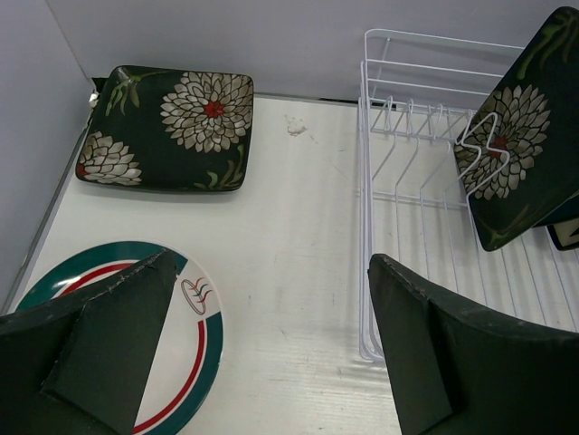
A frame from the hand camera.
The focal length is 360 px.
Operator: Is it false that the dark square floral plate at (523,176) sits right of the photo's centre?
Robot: no
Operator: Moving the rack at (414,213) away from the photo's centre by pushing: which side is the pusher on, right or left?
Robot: left
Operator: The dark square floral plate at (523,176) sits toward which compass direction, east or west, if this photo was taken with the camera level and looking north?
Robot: east
